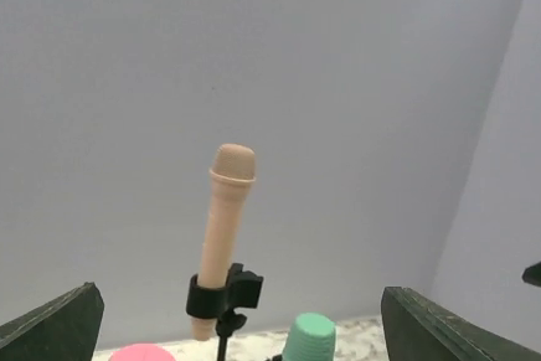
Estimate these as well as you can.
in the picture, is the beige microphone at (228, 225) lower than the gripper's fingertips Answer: No.
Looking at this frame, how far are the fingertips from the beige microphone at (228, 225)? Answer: Around 387 mm.
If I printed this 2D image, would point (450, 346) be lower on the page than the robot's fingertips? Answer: Yes.
